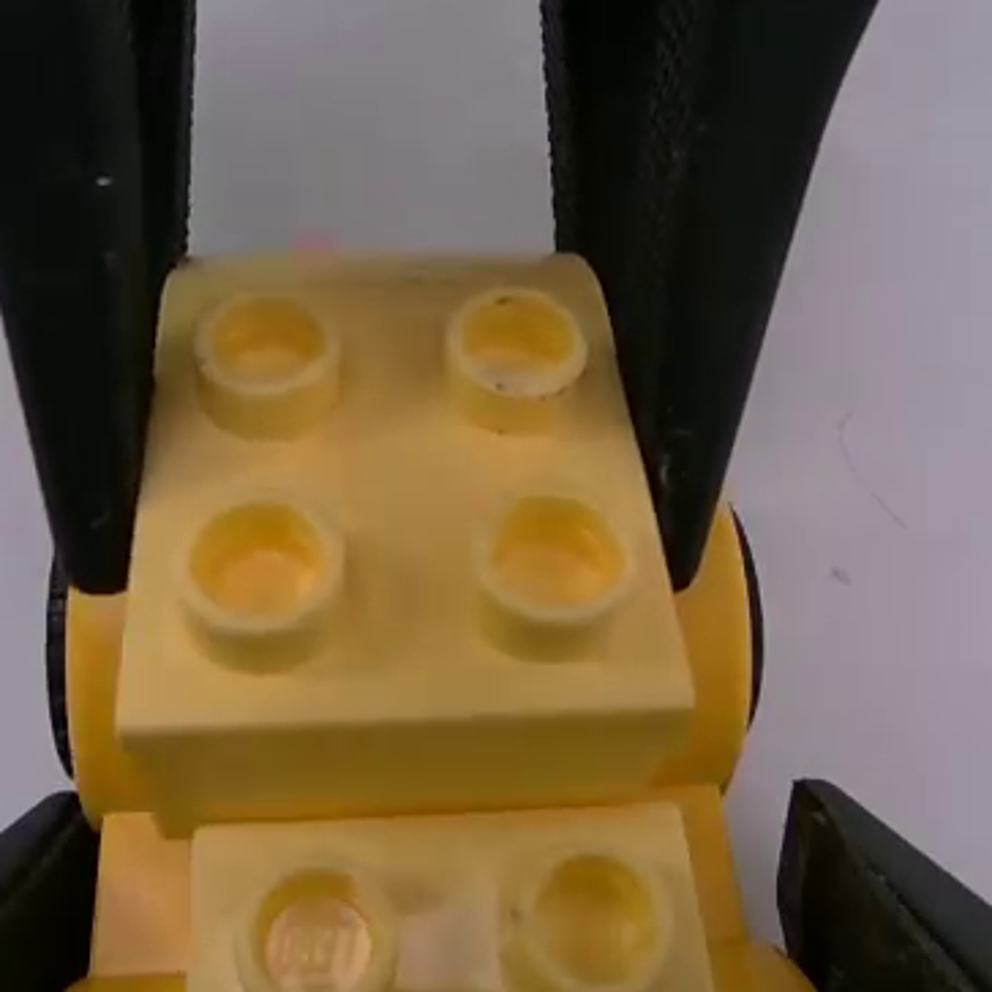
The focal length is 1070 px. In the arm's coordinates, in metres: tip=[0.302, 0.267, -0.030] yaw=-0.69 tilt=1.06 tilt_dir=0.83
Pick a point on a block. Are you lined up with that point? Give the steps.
Block: pixel (401, 603)
Spot straight below the gripper: (439, 851)
Error right in the picture ≈ -0.005 m
Error up in the picture ≈ 0.006 m
Picture right, in the arm's axes = (cos(yaw), sin(yaw)) = (cos(-0.69), sin(-0.69)) = (0.771, -0.637)
Picture up, in the arm's axes = (-sin(yaw), cos(yaw)) = (0.637, 0.771)
Move = error right × picture right + error up × picture up = -0.005 × (0.771, -0.637) + 0.006 × (0.637, 0.771) = (0.000, 0.008) m
New position = tip + move = (0.302, 0.267) + (0.000, 0.008) = (0.302, 0.275) m
Distance to move = √(0.000² + 0.008²) = 0.008 m
Lined up (within 0.02 m)? 0.008 < 0.02, so yes
